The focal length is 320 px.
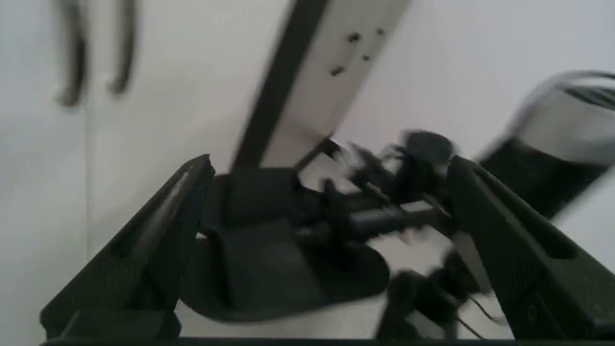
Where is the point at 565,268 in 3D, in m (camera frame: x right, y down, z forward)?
(0.062, 0.022, 0.074)

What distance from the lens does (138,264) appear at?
74 mm

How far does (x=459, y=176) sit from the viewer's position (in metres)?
0.120

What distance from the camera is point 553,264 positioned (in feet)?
0.247

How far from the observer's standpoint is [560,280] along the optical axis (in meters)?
0.071

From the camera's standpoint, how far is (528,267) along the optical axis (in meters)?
0.080

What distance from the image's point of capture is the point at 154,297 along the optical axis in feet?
0.260

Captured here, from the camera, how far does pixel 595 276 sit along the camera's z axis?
0.238ft

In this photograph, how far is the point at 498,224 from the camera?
0.307 feet

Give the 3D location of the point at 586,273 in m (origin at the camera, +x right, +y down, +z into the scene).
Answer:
(0.067, 0.023, 0.073)

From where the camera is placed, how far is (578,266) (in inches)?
2.95

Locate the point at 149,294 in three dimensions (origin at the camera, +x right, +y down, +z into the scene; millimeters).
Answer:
(-39, 29, 77)
